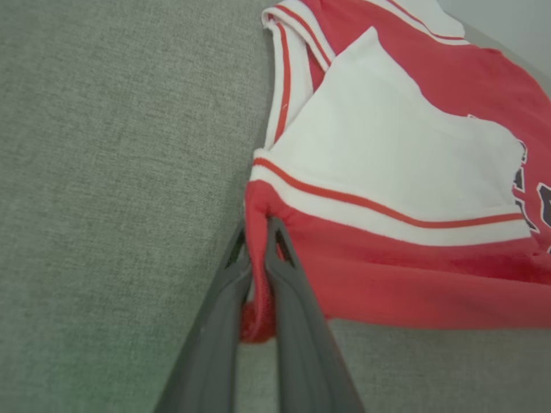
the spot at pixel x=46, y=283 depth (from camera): 8.1 cm.
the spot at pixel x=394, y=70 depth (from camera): 17.9 cm.
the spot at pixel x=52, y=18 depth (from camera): 10.6 cm.
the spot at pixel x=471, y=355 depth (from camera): 15.1 cm.
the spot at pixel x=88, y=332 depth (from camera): 8.3 cm.
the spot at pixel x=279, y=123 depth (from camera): 13.3 cm.
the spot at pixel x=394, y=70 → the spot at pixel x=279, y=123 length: 9.8 cm.
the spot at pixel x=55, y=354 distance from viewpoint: 7.8 cm.
